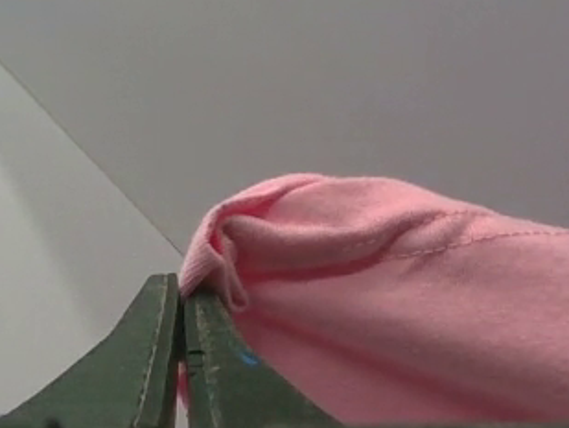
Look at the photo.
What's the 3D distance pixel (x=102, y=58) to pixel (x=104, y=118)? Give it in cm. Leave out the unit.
5.6
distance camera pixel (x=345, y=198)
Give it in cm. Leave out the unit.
15.9
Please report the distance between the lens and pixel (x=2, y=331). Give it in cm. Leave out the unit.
46.3
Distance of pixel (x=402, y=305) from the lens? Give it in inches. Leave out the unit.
5.8
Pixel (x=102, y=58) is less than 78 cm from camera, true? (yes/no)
yes
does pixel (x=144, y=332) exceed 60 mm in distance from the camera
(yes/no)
yes
